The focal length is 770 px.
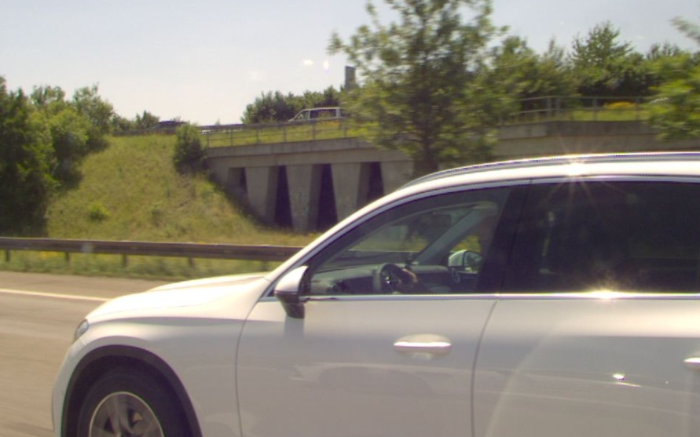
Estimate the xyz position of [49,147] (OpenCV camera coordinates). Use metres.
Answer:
(-14.42, -3.29, 36.41)

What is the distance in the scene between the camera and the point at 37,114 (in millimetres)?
44200

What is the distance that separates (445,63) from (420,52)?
1443 mm

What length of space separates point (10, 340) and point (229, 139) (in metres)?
41.5

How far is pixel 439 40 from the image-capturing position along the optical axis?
21.8 m

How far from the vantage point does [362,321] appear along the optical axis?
308 centimetres

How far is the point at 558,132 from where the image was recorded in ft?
104

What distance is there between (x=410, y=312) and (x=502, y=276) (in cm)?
37

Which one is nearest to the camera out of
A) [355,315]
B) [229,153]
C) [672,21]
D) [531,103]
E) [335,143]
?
[355,315]

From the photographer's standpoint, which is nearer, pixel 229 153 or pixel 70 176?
pixel 70 176

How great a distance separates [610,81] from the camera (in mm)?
53731

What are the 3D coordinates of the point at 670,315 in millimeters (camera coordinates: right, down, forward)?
(1211, 351, 2971)

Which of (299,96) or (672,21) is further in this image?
(299,96)

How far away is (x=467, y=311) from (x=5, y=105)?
1444 inches

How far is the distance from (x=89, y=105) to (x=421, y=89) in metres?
32.2

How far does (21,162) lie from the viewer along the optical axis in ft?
115

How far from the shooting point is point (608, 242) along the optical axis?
13.1 feet

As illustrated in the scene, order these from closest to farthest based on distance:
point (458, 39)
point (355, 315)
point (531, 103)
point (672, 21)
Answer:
point (355, 315) → point (672, 21) → point (458, 39) → point (531, 103)

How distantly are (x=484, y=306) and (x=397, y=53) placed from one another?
1874 centimetres

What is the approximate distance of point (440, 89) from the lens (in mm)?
20073

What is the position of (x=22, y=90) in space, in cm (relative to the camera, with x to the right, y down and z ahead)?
(-1564, -586, 3615)

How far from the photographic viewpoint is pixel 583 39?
59.1 metres

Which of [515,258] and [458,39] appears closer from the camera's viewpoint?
[515,258]
